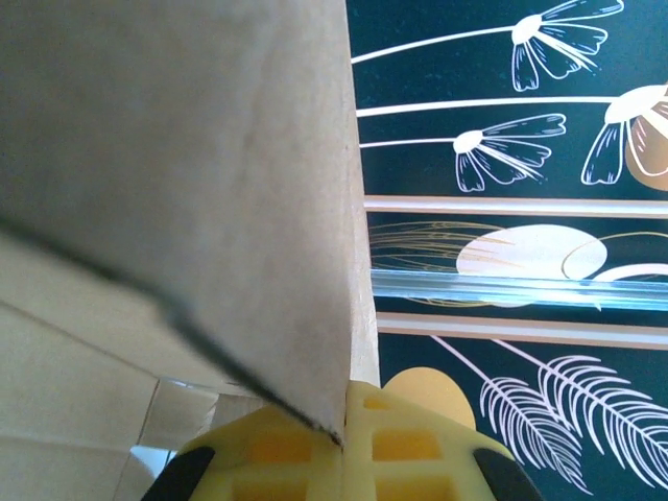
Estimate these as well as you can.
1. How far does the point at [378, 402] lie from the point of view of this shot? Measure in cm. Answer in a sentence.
The camera sees the point at [378, 402] at a depth of 8 centimetres.
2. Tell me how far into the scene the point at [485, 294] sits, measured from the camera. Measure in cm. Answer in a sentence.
Measured from the camera, the point at [485, 294] is 83 centimetres away.
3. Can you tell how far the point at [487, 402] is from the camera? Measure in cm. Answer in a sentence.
Seen from the camera, the point at [487, 402] lies at a depth of 74 centimetres.
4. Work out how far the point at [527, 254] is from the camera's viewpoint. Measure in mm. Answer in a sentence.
Seen from the camera, the point at [527, 254] lies at a depth of 732 millimetres.
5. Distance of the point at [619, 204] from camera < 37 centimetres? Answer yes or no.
no
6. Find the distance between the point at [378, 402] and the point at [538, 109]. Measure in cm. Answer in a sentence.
A straight line from the point at [378, 402] to the point at [538, 109] would be 47 centimetres long.
